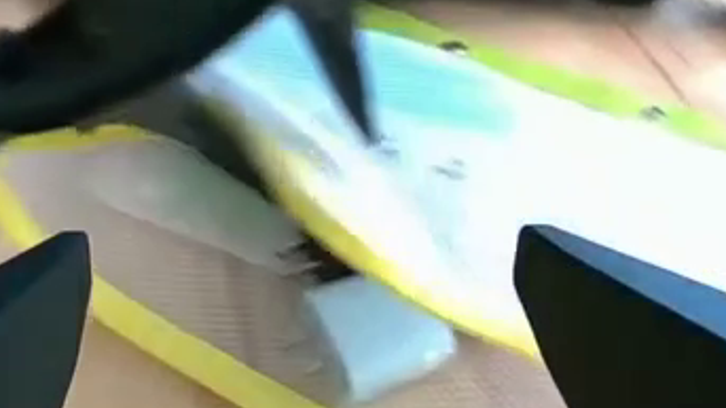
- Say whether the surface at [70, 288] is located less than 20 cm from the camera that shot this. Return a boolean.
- True
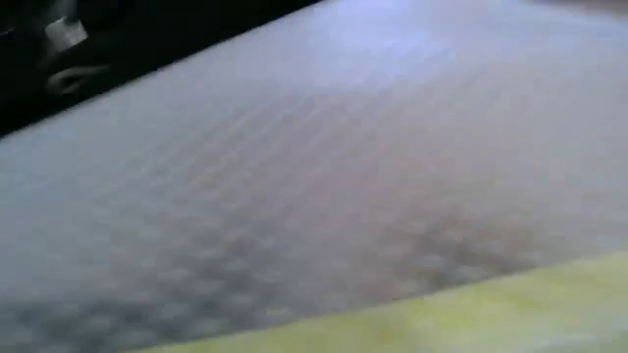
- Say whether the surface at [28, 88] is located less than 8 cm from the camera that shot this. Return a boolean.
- False
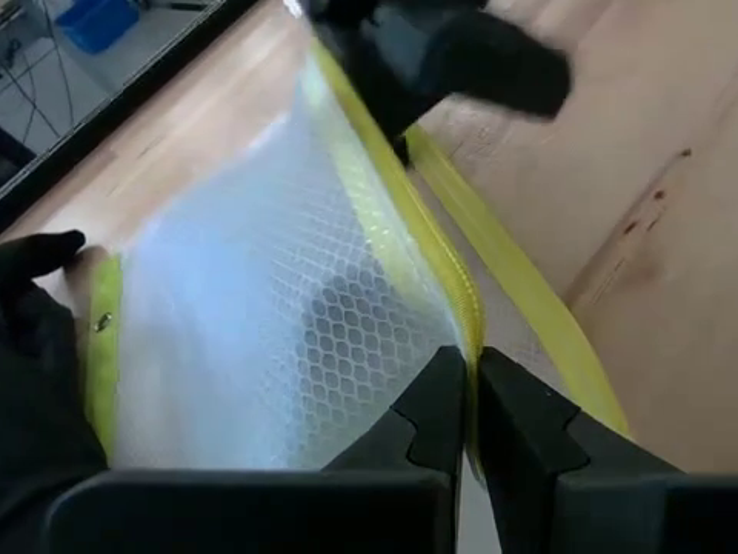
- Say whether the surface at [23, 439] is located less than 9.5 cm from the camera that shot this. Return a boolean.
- False
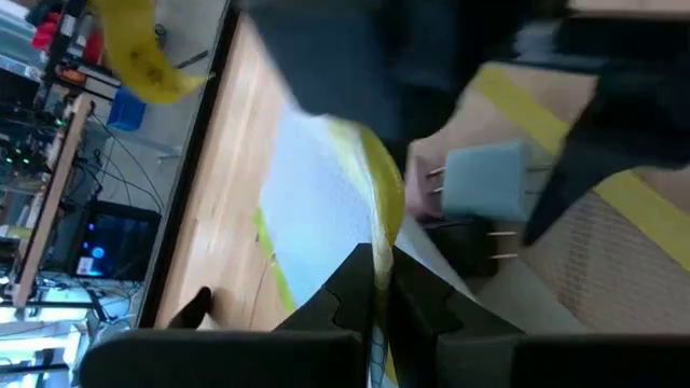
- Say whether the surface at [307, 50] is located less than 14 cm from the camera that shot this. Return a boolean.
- True
